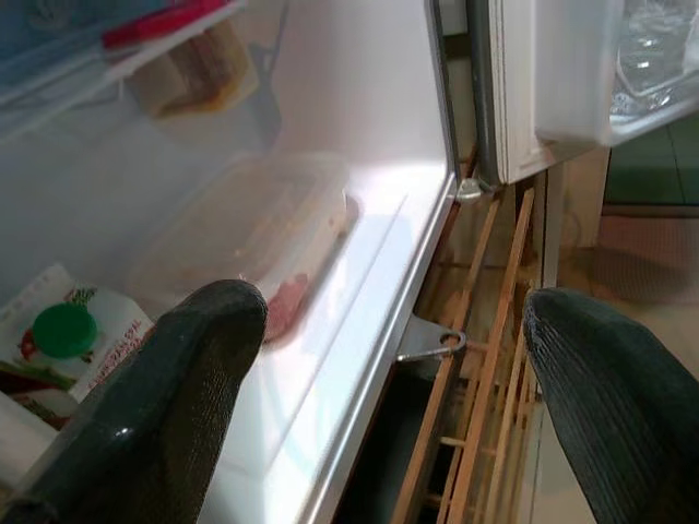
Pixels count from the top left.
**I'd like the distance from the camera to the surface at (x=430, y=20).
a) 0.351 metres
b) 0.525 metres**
a) 0.351 metres

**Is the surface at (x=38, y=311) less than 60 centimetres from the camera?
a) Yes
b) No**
a) Yes

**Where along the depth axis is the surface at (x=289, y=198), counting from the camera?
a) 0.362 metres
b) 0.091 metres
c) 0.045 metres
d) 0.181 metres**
a) 0.362 metres

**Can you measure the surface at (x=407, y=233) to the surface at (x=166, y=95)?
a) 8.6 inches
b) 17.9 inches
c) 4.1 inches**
a) 8.6 inches

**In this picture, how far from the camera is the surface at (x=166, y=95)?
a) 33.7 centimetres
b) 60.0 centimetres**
a) 33.7 centimetres

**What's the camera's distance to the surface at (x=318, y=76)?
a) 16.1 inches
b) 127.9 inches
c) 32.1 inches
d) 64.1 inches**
a) 16.1 inches

